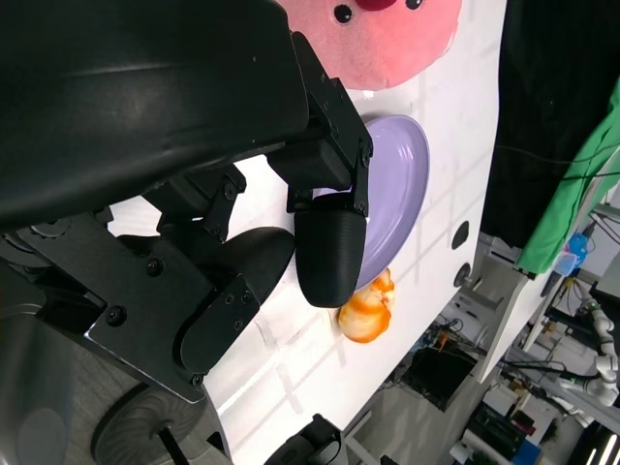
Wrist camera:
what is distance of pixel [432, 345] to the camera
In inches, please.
106.2 inches
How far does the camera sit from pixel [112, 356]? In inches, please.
3.0 inches
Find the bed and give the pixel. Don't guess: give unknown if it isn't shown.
unknown
